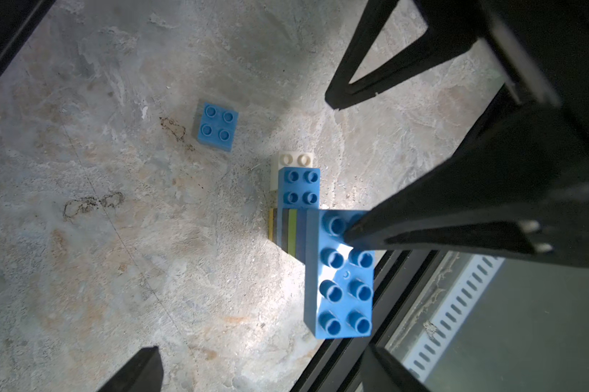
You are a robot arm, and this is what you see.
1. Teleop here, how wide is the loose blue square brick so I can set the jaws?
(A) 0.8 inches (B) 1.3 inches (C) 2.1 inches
(B)
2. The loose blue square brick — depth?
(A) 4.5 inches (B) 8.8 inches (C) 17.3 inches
(B)
